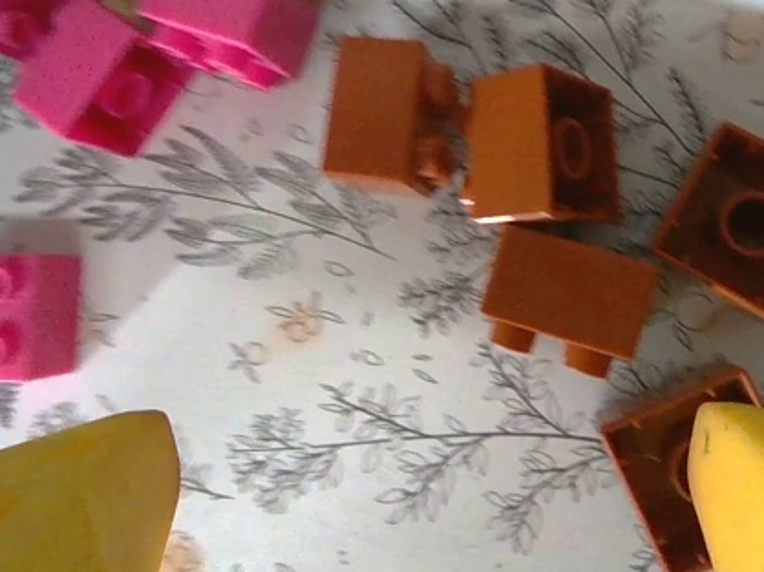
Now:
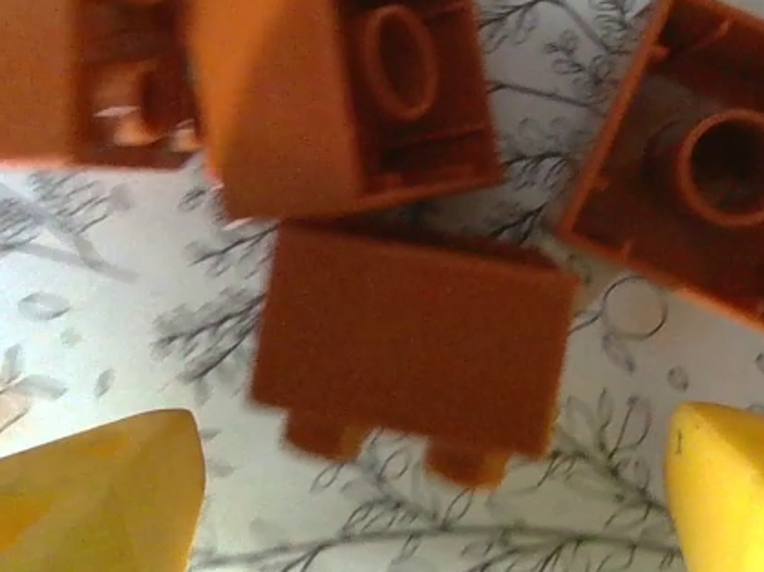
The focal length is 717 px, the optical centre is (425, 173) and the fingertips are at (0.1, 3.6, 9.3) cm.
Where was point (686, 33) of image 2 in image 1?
[730, 149]
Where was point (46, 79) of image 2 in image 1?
[398, 141]
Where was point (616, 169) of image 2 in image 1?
[686, 218]
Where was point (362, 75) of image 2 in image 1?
[554, 153]
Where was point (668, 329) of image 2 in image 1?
[714, 328]
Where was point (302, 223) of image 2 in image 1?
[516, 225]
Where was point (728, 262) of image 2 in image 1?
[749, 280]
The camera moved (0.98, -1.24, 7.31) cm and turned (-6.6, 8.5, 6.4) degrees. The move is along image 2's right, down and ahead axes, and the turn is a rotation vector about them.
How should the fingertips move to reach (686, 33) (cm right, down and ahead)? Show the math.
In image 1: (730, 149)
Lens distortion: small
With the camera's turn undone = (730, 149) rotated by (6.6, -8.5, -6.4) degrees = (605, 42)
Shift in x = 605 - 686 = -81 px
Pixels from centre = 605 - 425 = 180 px
Depth = (focal length × move right - pixels from centre × move ahead) / shift = (717 × 0.98 - 180 × 7.31) / (-81) = (702.66 - 1315.8) / (-81) = -613.14 / (-81) = 7.6 cm
Right of the camera = (x - centre x) × depth / focal length = (686 - 425) × 7.6 / 717 = 2.8 cm
Down from the camera = (y - centre y) × depth / focal length = (33 - 173) × 7.6 / 717 = -1.5 cm
From the fingertips = (right, down, depth) - fingertips = (2.8, -1.5, 7.6) - (0.1, 3.6, 9.3) = (2.7, -5.1, -1.7) cm
Would the fingertips close on that exact spot? no
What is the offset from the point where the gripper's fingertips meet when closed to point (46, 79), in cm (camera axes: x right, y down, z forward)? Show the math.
In image 1: (398, 141)
Lens distortion: small
With the camera's turn undone = (398, 141) rotated by (6.6, -8.5, -6.4) degrees = (281, 66)
Shift in x = 281 - 46 = 235 px
Pixels from centre = 281 - 425 = -144 px
Depth = (focal length × move right - pixels from centre × move ahead) / shift = (717 × 0.98 - (-144) × 7.31) / 235 = (702.66 - (-1052.64)) / 235 = 1755.3 / 235 = 7.5 cm
Right of the camera = (x - centre x) × depth / focal length = (46 - 425) × 7.5 / 717 = -4.0 cm
Down from the camera = (y - centre y) × depth / focal length = (79 - 173) × 7.5 / 717 = -1.0 cm
From the fingertips = (right, down, depth) - fingertips = (-4.0, -1.0, 7.5) - (0.1, 3.6, 9.3) = (-4.1, -4.6, -1.8) cm
Would the fingertips close on that exact spot? no
